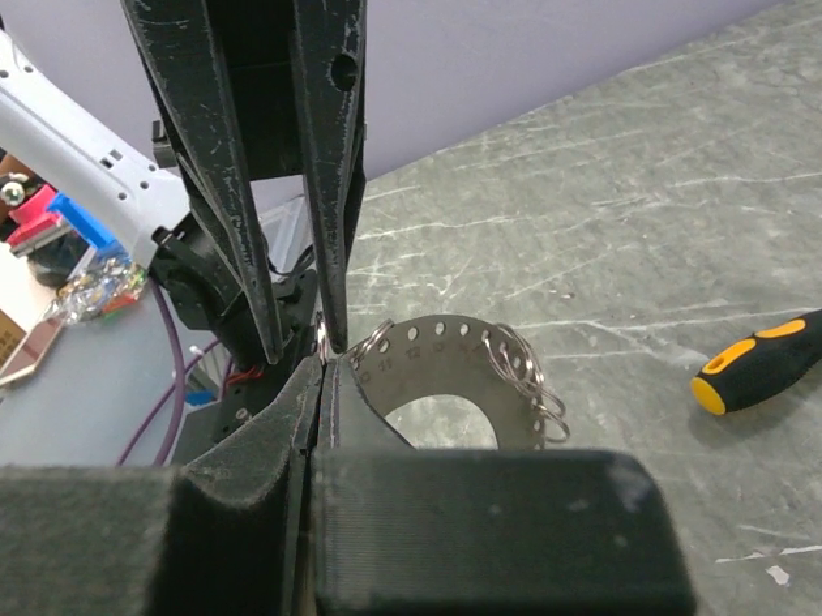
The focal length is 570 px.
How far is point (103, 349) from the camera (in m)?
0.712
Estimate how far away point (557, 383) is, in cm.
35.1
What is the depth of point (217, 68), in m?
0.150
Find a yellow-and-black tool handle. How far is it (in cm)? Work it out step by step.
Location: (766, 362)
Edge pixels: (784, 324), (807, 371)
Size in pixels = sqrt((807 - 784)**2 + (371 - 324)**2) = 52 px
Physical size ~ 2.4 cm
Distance = focal length * physical size / size in pixels = 570 * 2.4 / 52 = 26.3 cm
